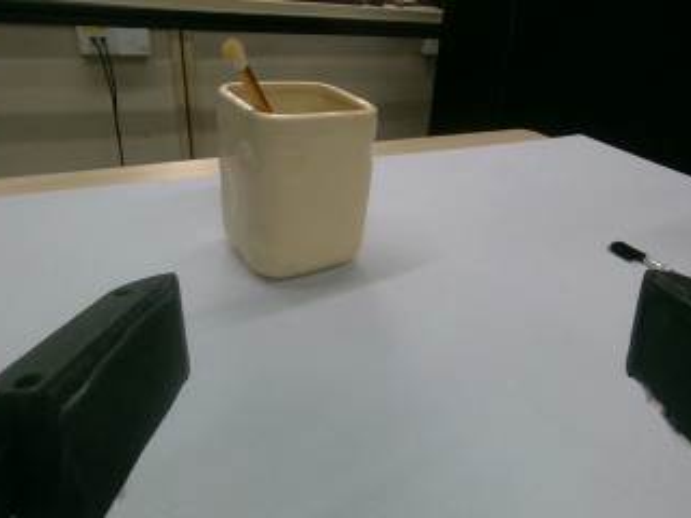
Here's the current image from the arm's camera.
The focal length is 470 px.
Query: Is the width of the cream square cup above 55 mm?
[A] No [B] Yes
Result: B
